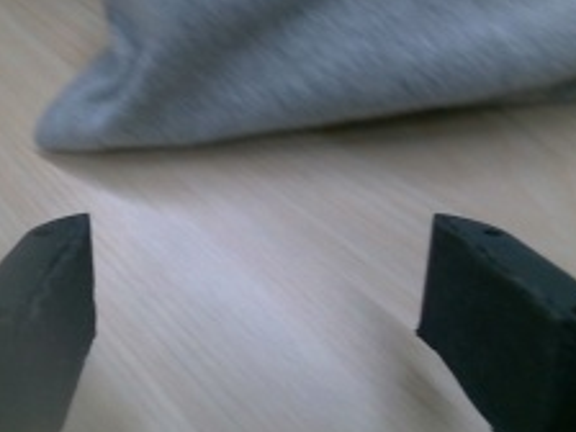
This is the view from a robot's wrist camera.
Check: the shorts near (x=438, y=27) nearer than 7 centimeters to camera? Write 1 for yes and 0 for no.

0

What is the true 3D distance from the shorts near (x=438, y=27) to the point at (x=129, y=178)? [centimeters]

Somewhere around 8.3 centimeters.

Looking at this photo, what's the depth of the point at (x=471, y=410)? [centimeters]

Estimated at 11.5 centimeters.

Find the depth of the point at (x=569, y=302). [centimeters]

7.3 centimeters, roughly.

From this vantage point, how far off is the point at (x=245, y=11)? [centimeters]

Estimated at 12.9 centimeters.

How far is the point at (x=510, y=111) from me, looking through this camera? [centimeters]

I'd estimate 15.9 centimeters.

